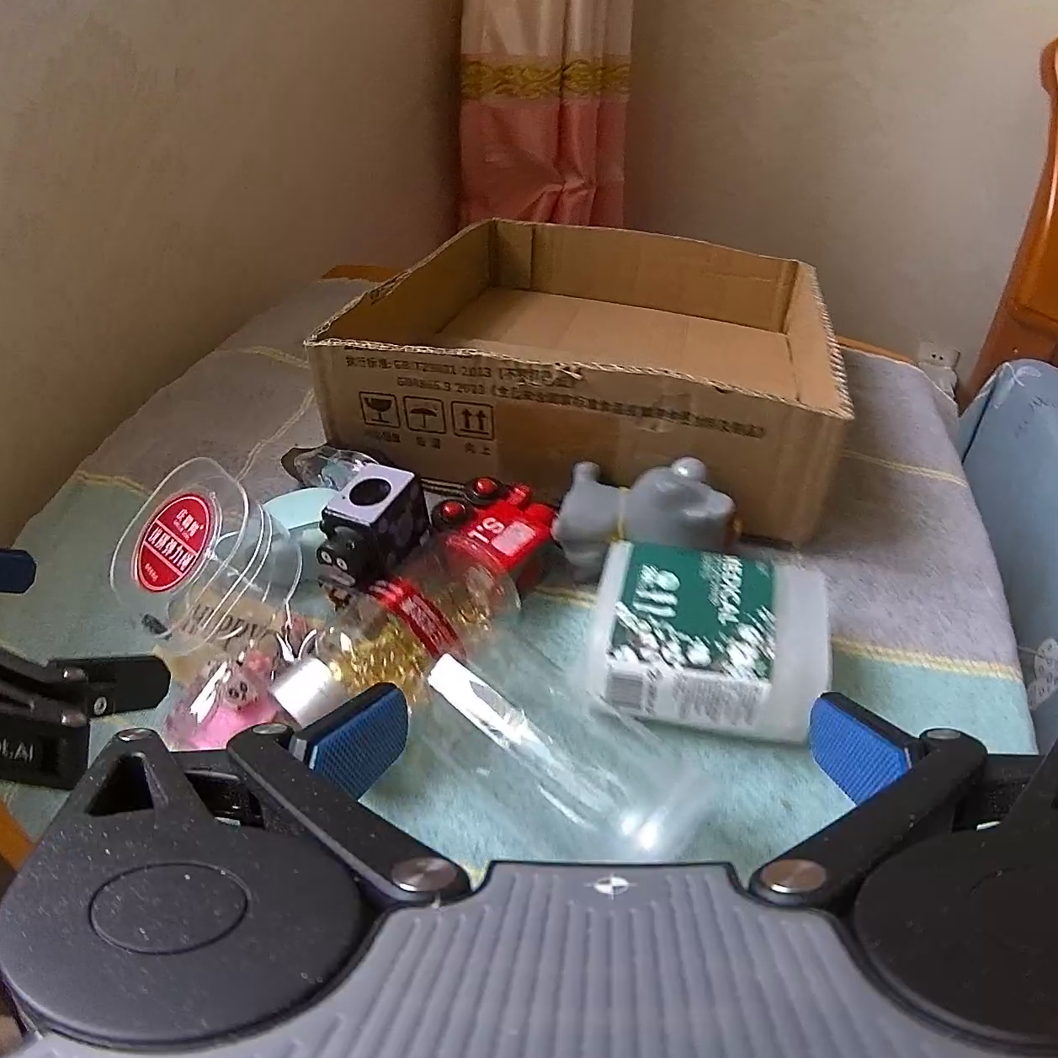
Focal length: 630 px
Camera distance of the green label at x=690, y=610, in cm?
approximately 21.0 cm
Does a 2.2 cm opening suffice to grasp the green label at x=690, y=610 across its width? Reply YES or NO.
NO
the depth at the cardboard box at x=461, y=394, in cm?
approximately 26.3 cm
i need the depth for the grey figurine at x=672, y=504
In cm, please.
approximately 23.7 cm
